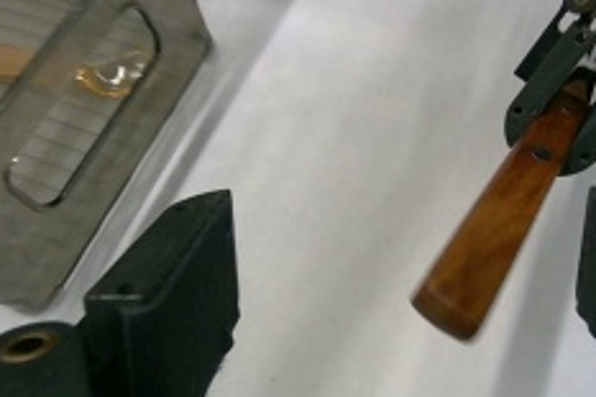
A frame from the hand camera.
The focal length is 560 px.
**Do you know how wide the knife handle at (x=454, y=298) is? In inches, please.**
From the image, the width of the knife handle at (x=454, y=298) is estimated at 0.5 in.

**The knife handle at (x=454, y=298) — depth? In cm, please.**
The depth of the knife handle at (x=454, y=298) is 12.5 cm.

